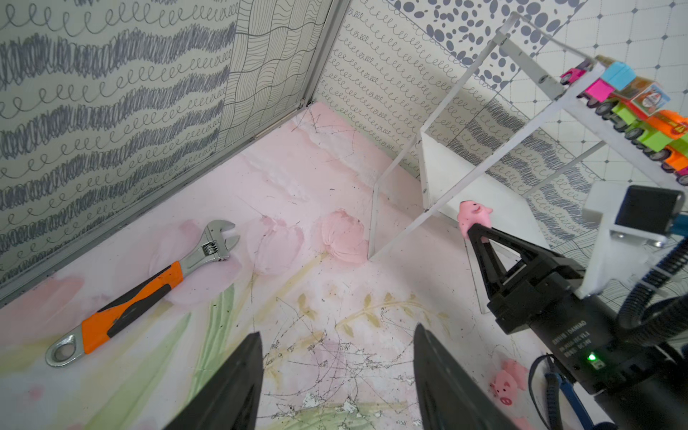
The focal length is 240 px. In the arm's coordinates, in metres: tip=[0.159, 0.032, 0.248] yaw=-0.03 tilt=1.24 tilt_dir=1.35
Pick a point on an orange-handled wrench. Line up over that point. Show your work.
Orange-handled wrench: pixel (137, 294)
Where the gripper would land: (234, 403)
Gap right in the image ≈ -0.123 m
Gap up in the image ≈ 0.081 m
Image right, in the arm's axes = (cos(yaw), sin(yaw)) = (cos(-0.03), sin(-0.03)) = (1.000, -0.030)
Image up, in the arm's axes = (-sin(yaw), cos(yaw)) = (0.030, 1.000)
Move = gap right × image right + gap up × image up = -0.123 × (1.000, -0.030) + 0.081 × (0.030, 1.000) = (-0.121, 0.085) m
New position = tip + move = (0.159, 0.032) + (-0.121, 0.085) = (0.038, 0.117) m
Length of the move = √((-0.121)² + 0.085²) = 0.148 m
Lined up to begin with (within 0.02 m)? 0.148 ≥ 0.02, so no
